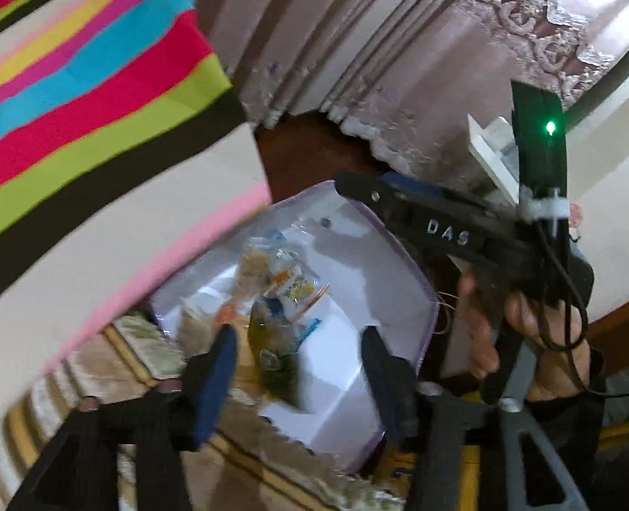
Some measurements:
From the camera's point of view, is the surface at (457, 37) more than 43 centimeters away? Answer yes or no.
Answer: yes
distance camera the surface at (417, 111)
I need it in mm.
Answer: ~1413 millimeters
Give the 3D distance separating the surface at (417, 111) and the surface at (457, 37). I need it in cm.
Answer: ~51.6 centimeters
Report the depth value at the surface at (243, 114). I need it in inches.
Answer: ~11.2 inches
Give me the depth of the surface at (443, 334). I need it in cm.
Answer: ~128.1 centimeters
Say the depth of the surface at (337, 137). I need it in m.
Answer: ~1.722 meters
